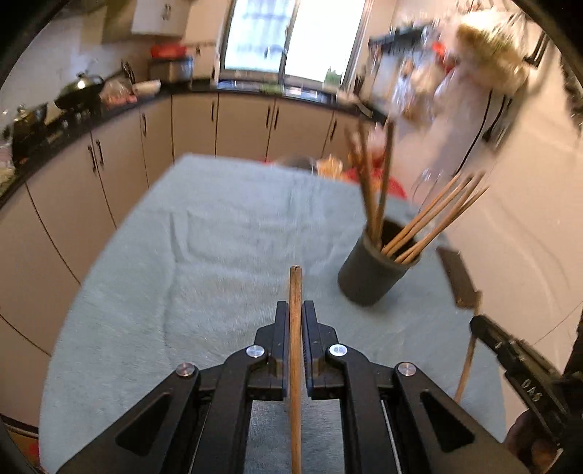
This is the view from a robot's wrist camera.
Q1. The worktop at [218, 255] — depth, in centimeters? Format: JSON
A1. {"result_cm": 30.7}

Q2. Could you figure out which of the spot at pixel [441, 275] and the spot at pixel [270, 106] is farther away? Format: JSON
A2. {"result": "spot at pixel [270, 106]"}

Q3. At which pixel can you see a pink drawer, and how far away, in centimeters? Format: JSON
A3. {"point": null, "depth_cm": null}

